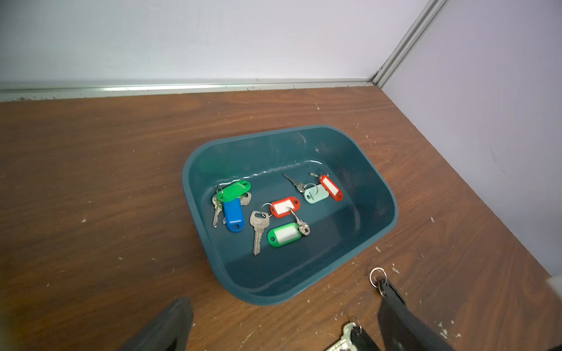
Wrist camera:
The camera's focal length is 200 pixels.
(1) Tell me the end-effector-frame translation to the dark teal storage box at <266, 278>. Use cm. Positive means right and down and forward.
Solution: (-1.7, 10.0, 9.7)
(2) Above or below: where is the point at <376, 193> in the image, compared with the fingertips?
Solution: above
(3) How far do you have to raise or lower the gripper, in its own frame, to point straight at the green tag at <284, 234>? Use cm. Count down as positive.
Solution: 7.5
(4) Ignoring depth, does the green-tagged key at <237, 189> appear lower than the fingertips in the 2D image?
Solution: no
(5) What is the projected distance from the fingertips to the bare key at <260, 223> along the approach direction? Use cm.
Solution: 14.6
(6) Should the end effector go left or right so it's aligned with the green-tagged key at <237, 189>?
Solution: left
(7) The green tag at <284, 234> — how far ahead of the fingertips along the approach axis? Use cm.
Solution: 13.9
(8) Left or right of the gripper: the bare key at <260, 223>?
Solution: left
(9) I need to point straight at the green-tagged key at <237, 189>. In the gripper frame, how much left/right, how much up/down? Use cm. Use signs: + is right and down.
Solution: (-5.8, 3.0)
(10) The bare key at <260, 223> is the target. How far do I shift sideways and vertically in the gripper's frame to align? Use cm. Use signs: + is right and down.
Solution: (-2.7, 6.5)
